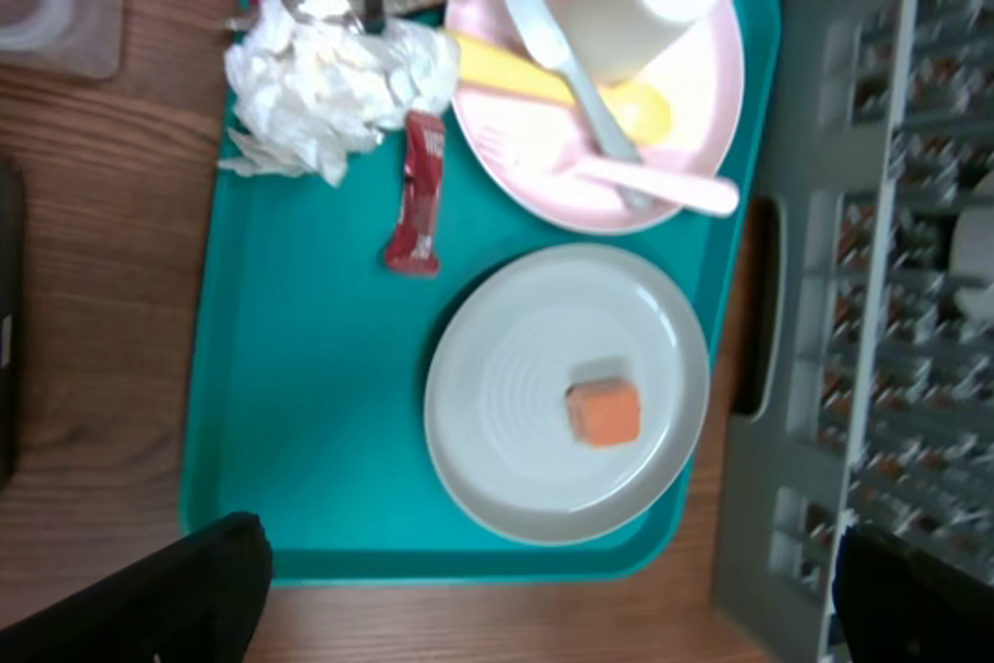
Copying the photo's arrangement of the orange food cube at pixel 602,402 and the red sachet at pixel 411,256 onto a shelf, which side would the red sachet at pixel 411,256 occupy, right or left?
[A] right
[B] left
Answer:
B
In the image, which direction should the red sachet at pixel 411,256 be nudged to increase its distance from the orange food cube at pixel 602,402, right or left?
[A] right
[B] left
Answer:
B
